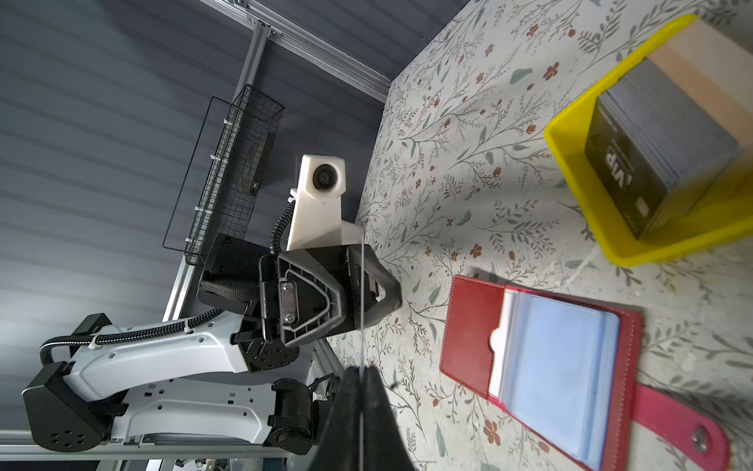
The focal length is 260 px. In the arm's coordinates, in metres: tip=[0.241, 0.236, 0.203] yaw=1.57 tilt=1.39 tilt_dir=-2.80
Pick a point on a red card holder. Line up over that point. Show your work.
Red card holder: at (474, 309)
Spot straight below the gripper: (643, 426)
Error right in the image ≈ -0.084 m
Error up in the image ≈ 0.103 m
Image right, in the arm's axes = (cos(yaw), sin(yaw)) = (cos(1.57), sin(1.57)) = (0.001, 1.000)
Image up, in the arm's axes = (-sin(yaw), cos(yaw)) = (-1.000, 0.001)
Move = error right × image right + error up × image up = -0.084 × (0.001, 1.000) + 0.103 × (-1.000, 0.001) = (-0.103, -0.084) m
Goal = tip + move = (0.241, 0.236) + (-0.103, -0.084) = (0.138, 0.152) m
Length of the move = √((-0.103)² + (-0.084)²) = 0.133 m
Lined up before moving (within 0.02 m)? 0.133 ≥ 0.02, so no
